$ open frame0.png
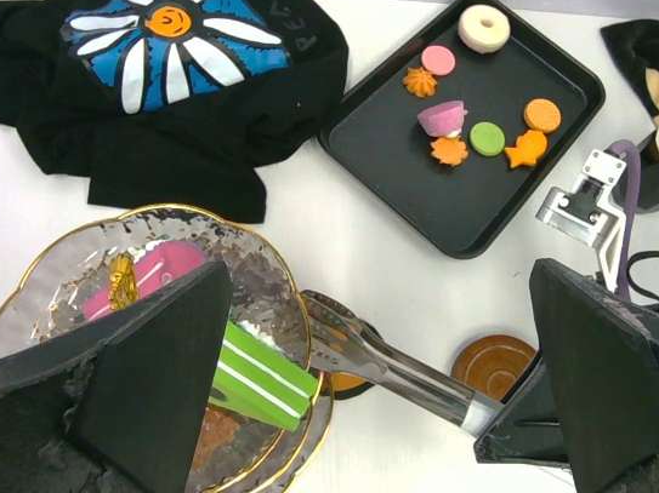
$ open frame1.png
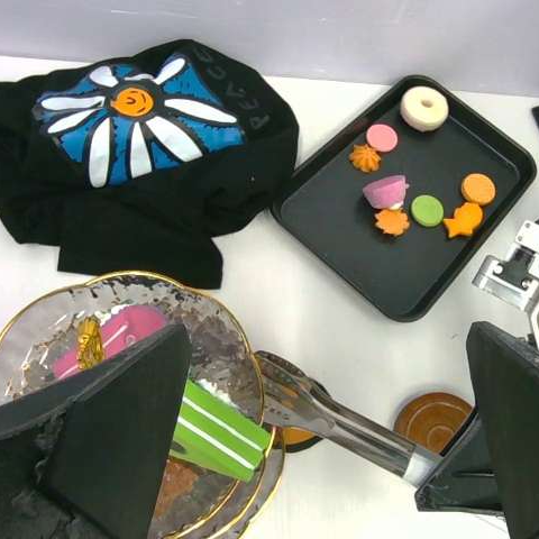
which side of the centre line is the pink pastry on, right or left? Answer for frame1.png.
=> right
